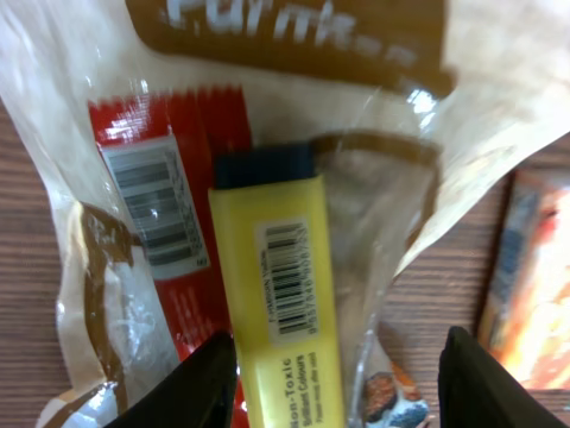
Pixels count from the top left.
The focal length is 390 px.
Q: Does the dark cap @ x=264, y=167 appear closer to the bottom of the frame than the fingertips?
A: no
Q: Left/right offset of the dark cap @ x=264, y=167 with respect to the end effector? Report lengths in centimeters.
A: left by 1.3
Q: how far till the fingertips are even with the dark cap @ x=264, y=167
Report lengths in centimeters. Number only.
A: 1.1
